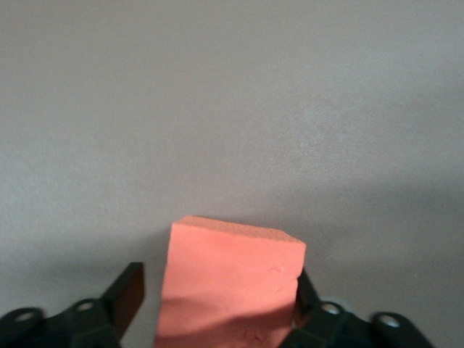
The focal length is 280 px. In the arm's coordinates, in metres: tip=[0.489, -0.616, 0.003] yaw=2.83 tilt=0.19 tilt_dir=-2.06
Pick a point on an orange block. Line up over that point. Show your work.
Orange block: at (229, 286)
Going straight down, the gripper lands at: (216, 283)
Offset right in the picture ≈ 0.007 m
Offset up in the picture ≈ 0.013 m
Picture right, in the arm's axes = (cos(yaw), sin(yaw)) = (cos(2.83), sin(2.83)) = (-0.952, 0.307)
Picture up, in the arm's axes = (-sin(yaw), cos(yaw)) = (-0.307, -0.952)
Move = offset right × picture right + offset up × picture up = 0.007 × (-0.952, 0.307) + 0.013 × (-0.307, -0.952) = (-0.011, -0.010) m
New position = tip + move = (0.489, -0.616) + (-0.011, -0.010) = (0.478, -0.626) m
Length of the move = √((-0.011)² + (-0.010)²) = 0.015 m
Already lined up (within 0.02 m)? 0.015 < 0.02, so yes
